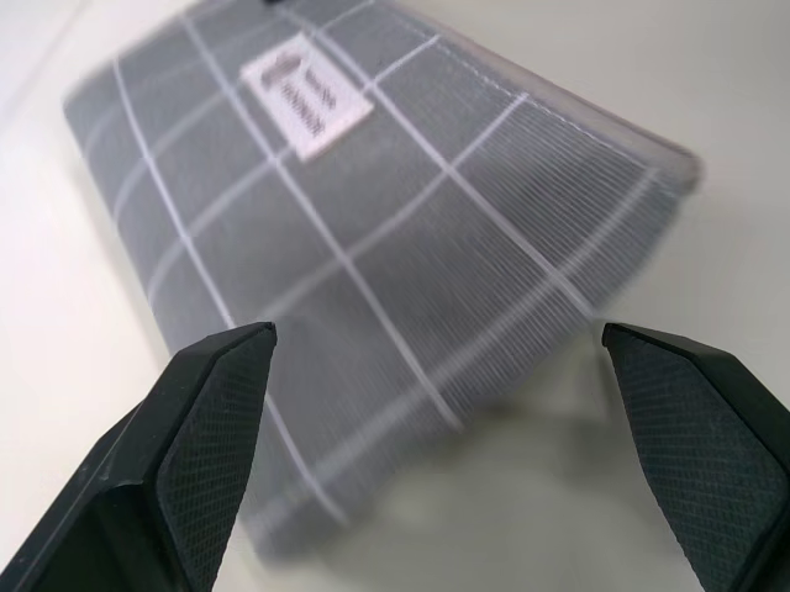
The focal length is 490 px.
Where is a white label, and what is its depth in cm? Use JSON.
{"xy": [314, 104], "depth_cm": 13.4}
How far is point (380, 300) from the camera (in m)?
0.106
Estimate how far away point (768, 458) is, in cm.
5.9
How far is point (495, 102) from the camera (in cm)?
11.7
